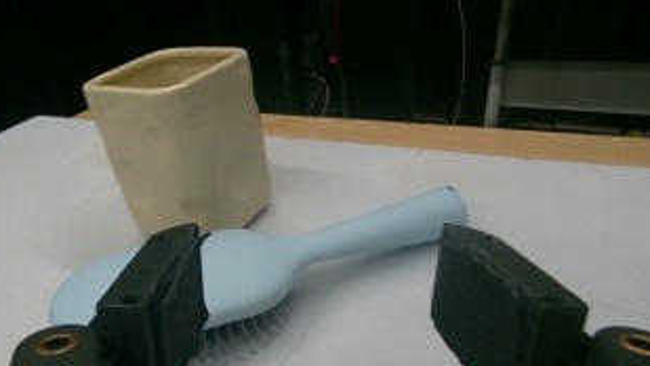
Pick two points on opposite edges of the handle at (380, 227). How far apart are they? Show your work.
Physical size ≈ 2.3 cm
Opposite edges: (374, 210), (388, 250)
Size in pixels = sqrt((388 - 374)^2 + (250 - 210)^2) = 42 px
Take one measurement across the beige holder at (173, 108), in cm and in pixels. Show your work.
Physical size ≈ 9.4 cm
Opposite edges: (109, 156), (260, 127)
Size in pixels = sqrt((260 - 109)^2 + (156 - 127)^2) = 154 px
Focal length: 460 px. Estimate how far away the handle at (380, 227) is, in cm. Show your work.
Depth = focal length * physical size / size in pixels = 460 * 2.3 / 42 = 25.2 cm
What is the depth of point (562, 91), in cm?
137.8
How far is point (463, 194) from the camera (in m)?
0.311
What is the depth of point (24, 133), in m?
0.555
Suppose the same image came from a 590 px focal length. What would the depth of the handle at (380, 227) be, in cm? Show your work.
Depth = focal length * physical size / size in pixels = 590 * 2.3 / 42 = 32.3 cm
